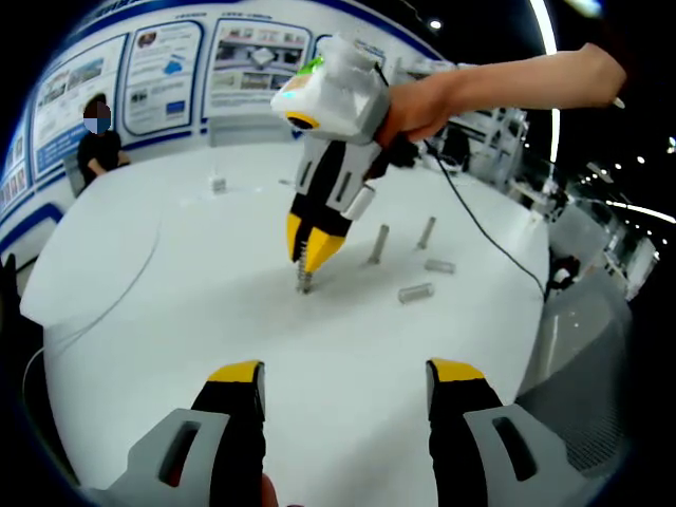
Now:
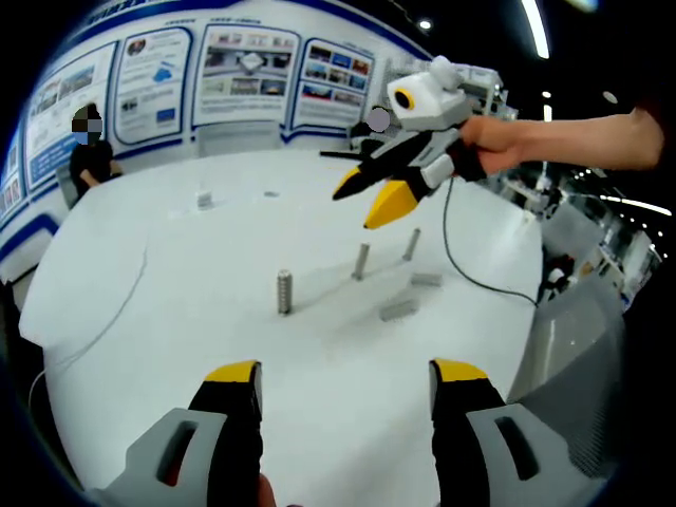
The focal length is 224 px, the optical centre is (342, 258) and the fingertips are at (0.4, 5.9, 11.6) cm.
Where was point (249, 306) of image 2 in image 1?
[260, 291]
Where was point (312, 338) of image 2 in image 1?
[324, 323]
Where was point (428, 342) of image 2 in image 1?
[444, 328]
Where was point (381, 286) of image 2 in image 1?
[398, 270]
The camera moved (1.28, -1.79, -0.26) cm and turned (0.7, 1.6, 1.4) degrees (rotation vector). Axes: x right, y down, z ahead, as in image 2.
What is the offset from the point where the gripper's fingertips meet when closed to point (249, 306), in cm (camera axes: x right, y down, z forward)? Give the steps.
Same point in image 1: (260, 291)
Lens distortion: too large to triangulate
Depth ~ 24.3 cm
Right of the camera ~ -10.8 cm
Down from the camera ~ 5.7 cm
Offset = (right, down, depth) - fingertips = (-10.8, 5.7, 24.3) - (0.4, 5.9, 11.6) = (-11.2, -0.2, 12.7) cm
Between the fingers? no
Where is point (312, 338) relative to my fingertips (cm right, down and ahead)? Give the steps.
Same point in image 1: (324, 323)
Lens distortion: too large to triangulate
Depth ~ 22.6 cm
Right of the camera ~ -3.2 cm
Down from the camera ~ 8.5 cm
Offset = (right, down, depth) - fingertips = (-3.2, 8.5, 22.6) - (0.4, 5.9, 11.6) = (-3.6, 2.6, 11.0) cm
Between the fingers? no
